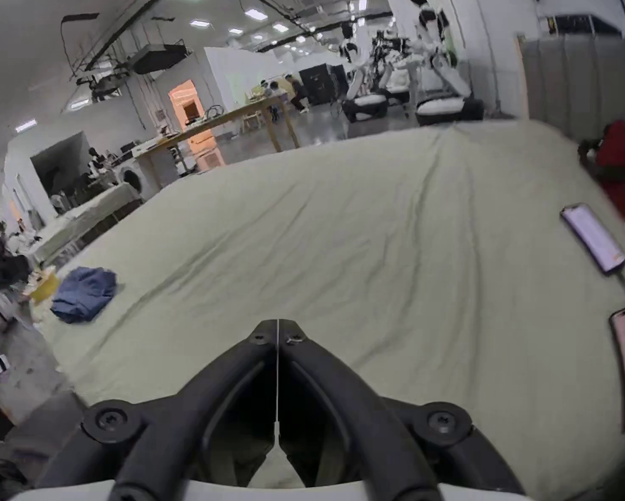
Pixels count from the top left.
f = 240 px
From the viewpoint, the spot at (378, 238) is farther than the spot at (321, 300) by approximately 0.073 meters.
The extra depth of the spot at (243, 113) over the spot at (147, 349) is 1.373 meters.
distance from the spot at (241, 249) to the spot at (378, 238) is roughly 0.264 meters
The spot at (459, 319) sits 0.241 meters from the camera.
The spot at (291, 154) has a depth from the camera of 1.002 meters.
